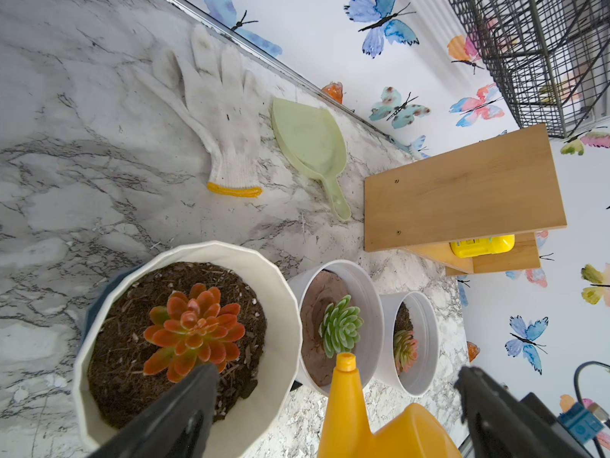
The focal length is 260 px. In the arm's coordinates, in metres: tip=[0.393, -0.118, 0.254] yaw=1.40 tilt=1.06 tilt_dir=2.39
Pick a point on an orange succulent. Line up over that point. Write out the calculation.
Orange succulent: pixel (193, 329)
Spot straight below the gripper: (209, 357)
Offset right in the image ≈ -0.013 m
Offset up in the image ≈ 0.018 m
Image right, in the arm's axes = (cos(yaw), sin(yaw)) = (cos(1.40), sin(1.40)) = (0.170, 0.985)
Image up, in the arm's axes = (-sin(yaw), cos(yaw)) = (-0.985, 0.170)
Move = offset right * image right + offset up * image up = -0.013 * (0.170, 0.985) + 0.018 * (-0.985, 0.170) = (-0.020, -0.010) m
Goal = tip + move = (0.393, -0.118) + (-0.020, -0.010) = (0.373, -0.128) m
Length of the move = sqrt((-0.020)^2 + (-0.010)^2) = 0.022 m
Lined up already (within 0.02 m)? 0.022 >= 0.02, so no
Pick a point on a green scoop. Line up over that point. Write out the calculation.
Green scoop: pixel (312, 147)
Spot straight below the gripper: (209, 357)
Offset right in the image ≈ 0.157 m
Offset up in the image ≈ 0.300 m
Image right, in the arm's axes = (cos(yaw), sin(yaw)) = (cos(1.40), sin(1.40)) = (0.170, 0.985)
Image up, in the arm's axes = (-sin(yaw), cos(yaw)) = (-0.985, 0.170)
Move = offset right * image right + offset up * image up = 0.157 * (0.170, 0.985) + 0.300 * (-0.985, 0.170) = (-0.269, 0.206) m
Goal = tip + move = (0.393, -0.118) + (-0.269, 0.206) = (0.124, 0.088) m
Length of the move = sqrt((-0.269)^2 + 0.206^2) = 0.339 m
Lined up already (within 0.02 m)? 0.339 >= 0.02, so no
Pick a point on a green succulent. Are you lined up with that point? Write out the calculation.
Green succulent: pixel (339, 325)
Spot straight below the gripper: (209, 357)
Offset right in the image ≈ 0.127 m
Offset up in the image ≈ 0.023 m
Image right, in the arm's axes = (cos(yaw), sin(yaw)) = (cos(1.40), sin(1.40)) = (0.170, 0.985)
Image up, in the arm's axes = (-sin(yaw), cos(yaw)) = (-0.985, 0.170)
Move = offset right * image right + offset up * image up = 0.127 * (0.170, 0.985) + 0.023 * (-0.985, 0.170) = (-0.001, 0.129) m
Goal = tip + move = (0.393, -0.118) + (-0.001, 0.129) = (0.392, 0.011) m
Length of the move = sqrt((-0.001)^2 + 0.129^2) = 0.129 m
Lined up (within 0.02 m)? 0.129 >= 0.02, so no
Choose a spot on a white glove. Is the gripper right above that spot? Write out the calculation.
White glove: pixel (220, 118)
Spot straight below the gripper: (209, 357)
Offset right in the image ≈ 0.004 m
Offset up in the image ≈ 0.255 m
Image right, in the arm's axes = (cos(yaw), sin(yaw)) = (cos(1.40), sin(1.40)) = (0.170, 0.985)
Image up, in the arm's axes = (-sin(yaw), cos(yaw)) = (-0.985, 0.170)
Move = offset right * image right + offset up * image up = 0.004 * (0.170, 0.985) + 0.255 * (-0.985, 0.170) = (-0.250, 0.047) m
Goal = tip + move = (0.393, -0.118) + (-0.250, 0.047) = (0.143, -0.071) m
Length of the move = sqrt((-0.250)^2 + 0.047^2) = 0.254 m
Lined up (within 0.02 m)? 0.254 >= 0.02, so no
